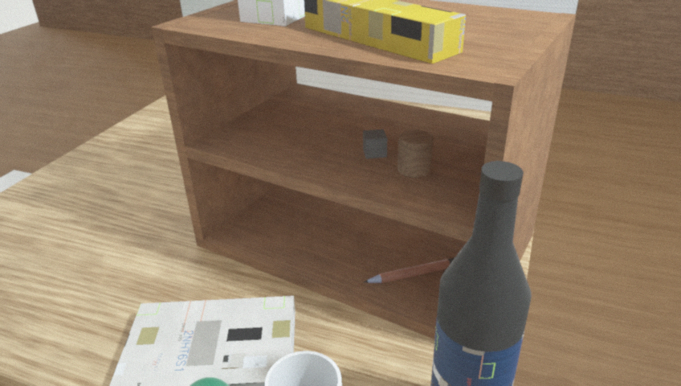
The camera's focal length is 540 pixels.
Which has the lower depth value, the book at <206, 342> or the point at <567, 310>?
The book at <206, 342>

Which is the more faraway one, the block at <375, 143> or the box at <390, 26>?
The block

In terms of distance to the camera, which is greater: the point at <449, 65> or the bottle at <484, 292>?
The point at <449, 65>

